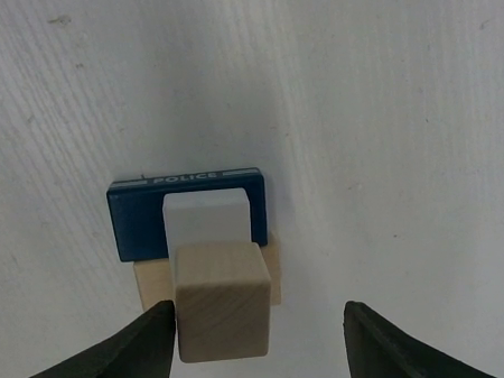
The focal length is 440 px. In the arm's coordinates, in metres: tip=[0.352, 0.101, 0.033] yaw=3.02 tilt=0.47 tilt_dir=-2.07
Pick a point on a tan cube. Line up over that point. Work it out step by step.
Tan cube: pixel (222, 291)
Spot straight below the gripper: (263, 300)
Gap right in the picture: about -0.015 m
Gap up in the picture: about 0.012 m
Picture right, in the arm's axes = (cos(yaw), sin(yaw)) = (cos(3.02), sin(3.02)) = (-0.993, 0.121)
Picture up, in the arm's axes = (-sin(yaw), cos(yaw)) = (-0.121, -0.993)
Move = gap right * picture right + gap up * picture up = -0.015 * (-0.993, 0.121) + 0.012 * (-0.121, -0.993) = (0.013, -0.014) m
Target = tip + move = (0.352, 0.101) + (0.013, -0.014) = (0.365, 0.087) m
Distance to move = sqrt(0.013^2 + (-0.014)^2) = 0.019 m
Already lined up (within 0.02 m)? 0.019 < 0.02, so yes
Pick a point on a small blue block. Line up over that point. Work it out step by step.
Small blue block: pixel (136, 201)
Spot straight below the gripper: (263, 300)
Gap right in the picture: about -0.041 m
Gap up in the picture: about 0.026 m
Picture right, in the arm's axes = (cos(yaw), sin(yaw)) = (cos(3.02), sin(3.02)) = (-0.993, 0.121)
Picture up, in the arm's axes = (-sin(yaw), cos(yaw)) = (-0.121, -0.993)
Move = gap right * picture right + gap up * picture up = -0.041 * (-0.993, 0.121) + 0.026 * (-0.121, -0.993) = (0.038, -0.031) m
Target = tip + move = (0.352, 0.101) + (0.038, -0.031) = (0.390, 0.070) m
Distance to move = sqrt(0.038^2 + (-0.031)^2) = 0.049 m
Already lined up (within 0.02 m)? 0.049 >= 0.02, so no
